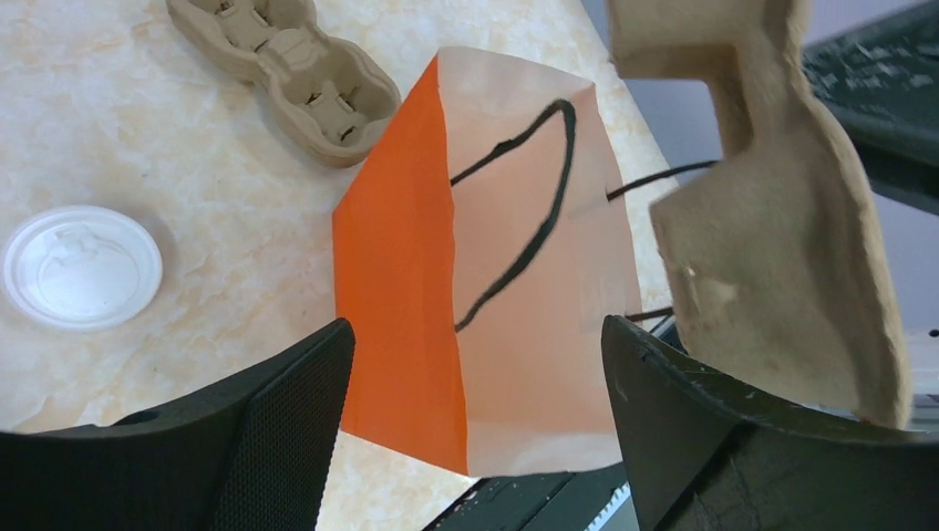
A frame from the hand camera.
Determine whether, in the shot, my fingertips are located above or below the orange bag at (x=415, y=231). below
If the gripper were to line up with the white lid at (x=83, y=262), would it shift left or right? left
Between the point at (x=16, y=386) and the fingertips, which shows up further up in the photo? the fingertips
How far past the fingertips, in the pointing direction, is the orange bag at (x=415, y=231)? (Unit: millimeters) 102
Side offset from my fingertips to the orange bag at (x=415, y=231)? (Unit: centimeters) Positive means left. +3.4
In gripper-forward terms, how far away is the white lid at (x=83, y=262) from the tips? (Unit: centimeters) 14.8
